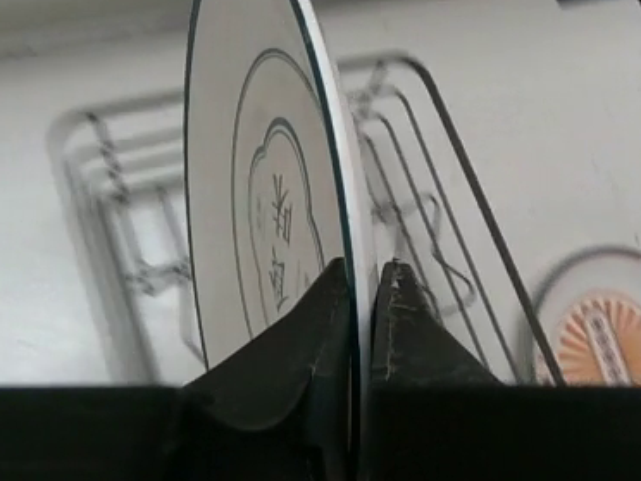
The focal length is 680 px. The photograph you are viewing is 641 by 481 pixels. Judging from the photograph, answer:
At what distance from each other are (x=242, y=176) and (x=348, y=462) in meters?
0.134

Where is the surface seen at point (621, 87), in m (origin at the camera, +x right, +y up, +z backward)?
(0.314, 0.160, -0.670)

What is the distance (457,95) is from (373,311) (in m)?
0.528

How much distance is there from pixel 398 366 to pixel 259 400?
0.068 feet

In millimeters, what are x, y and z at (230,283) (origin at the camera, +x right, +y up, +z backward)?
(-32, -15, -253)

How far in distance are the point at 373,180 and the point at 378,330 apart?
1.532 feet

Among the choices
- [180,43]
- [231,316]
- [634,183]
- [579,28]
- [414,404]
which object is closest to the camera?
[414,404]

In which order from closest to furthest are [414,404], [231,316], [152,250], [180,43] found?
[414,404] < [231,316] < [152,250] < [180,43]

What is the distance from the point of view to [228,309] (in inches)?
10.15

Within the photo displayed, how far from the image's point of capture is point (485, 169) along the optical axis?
594 millimetres

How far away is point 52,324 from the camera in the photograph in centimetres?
47.2

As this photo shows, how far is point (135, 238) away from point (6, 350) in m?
0.108

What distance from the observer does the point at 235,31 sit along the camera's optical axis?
21.3cm

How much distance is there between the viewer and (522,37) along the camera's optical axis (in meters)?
0.654

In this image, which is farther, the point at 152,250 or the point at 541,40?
the point at 541,40

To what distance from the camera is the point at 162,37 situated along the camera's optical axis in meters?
0.555

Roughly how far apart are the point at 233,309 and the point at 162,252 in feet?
0.859

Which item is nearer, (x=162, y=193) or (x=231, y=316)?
(x=231, y=316)

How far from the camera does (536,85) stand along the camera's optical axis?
25.17 inches

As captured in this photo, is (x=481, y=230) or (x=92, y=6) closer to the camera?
(x=92, y=6)

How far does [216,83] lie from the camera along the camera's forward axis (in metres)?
0.231

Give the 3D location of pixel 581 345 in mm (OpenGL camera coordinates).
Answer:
(224, -90, -564)

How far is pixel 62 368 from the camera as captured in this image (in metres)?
0.466
